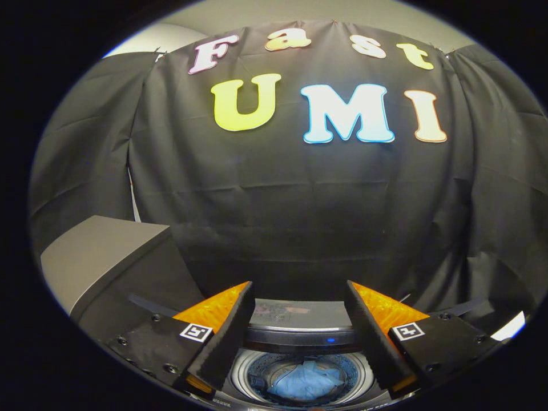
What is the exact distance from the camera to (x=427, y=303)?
2.164ft

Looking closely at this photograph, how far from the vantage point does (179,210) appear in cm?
82.5

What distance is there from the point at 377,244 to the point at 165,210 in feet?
3.311

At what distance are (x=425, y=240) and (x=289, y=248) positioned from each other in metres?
0.661

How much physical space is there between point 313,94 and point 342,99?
119 mm

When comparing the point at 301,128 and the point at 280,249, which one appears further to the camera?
the point at 280,249

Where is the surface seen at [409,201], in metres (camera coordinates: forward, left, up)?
(0.633, -0.560, 0.028)

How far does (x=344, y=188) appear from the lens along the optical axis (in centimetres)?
68.5

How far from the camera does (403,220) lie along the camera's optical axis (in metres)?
0.658

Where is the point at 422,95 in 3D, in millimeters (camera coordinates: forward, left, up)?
(486, -627, 599)

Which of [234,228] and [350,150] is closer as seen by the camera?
[350,150]

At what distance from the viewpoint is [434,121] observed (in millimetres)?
510

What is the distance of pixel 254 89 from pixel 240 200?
57.6cm

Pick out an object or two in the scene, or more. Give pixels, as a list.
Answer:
- raised lid (98, 257)
- washer (252, 365)

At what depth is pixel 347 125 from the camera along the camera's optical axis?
0.624 m

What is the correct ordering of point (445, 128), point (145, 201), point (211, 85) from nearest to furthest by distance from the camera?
point (445, 128), point (211, 85), point (145, 201)

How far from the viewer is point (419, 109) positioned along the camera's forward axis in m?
0.516

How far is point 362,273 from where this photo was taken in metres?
0.748
